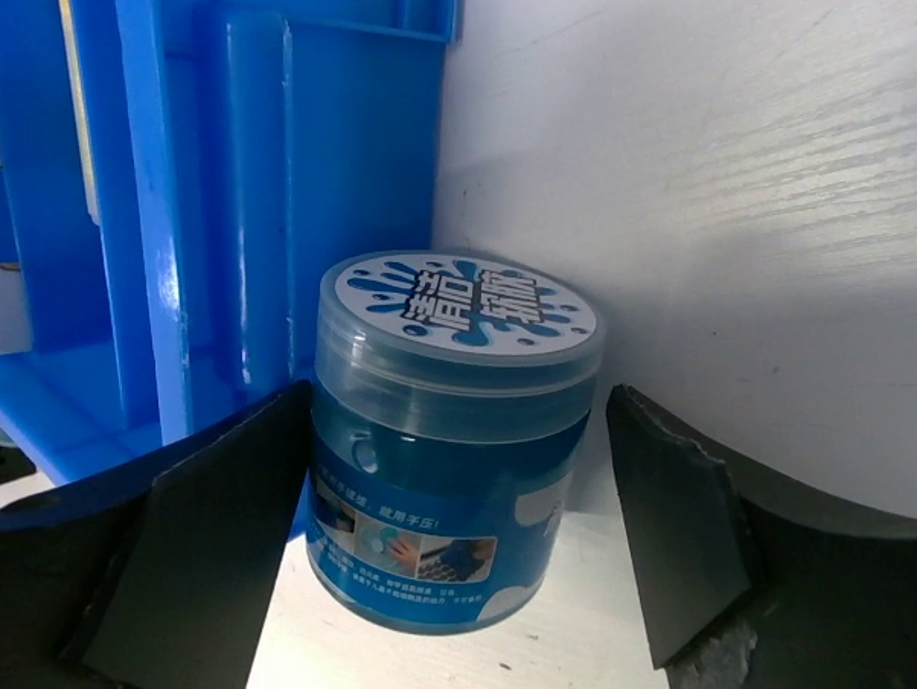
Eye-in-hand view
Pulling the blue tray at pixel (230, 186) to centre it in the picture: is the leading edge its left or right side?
Right.

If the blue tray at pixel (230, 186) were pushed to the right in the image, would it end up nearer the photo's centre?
Yes.

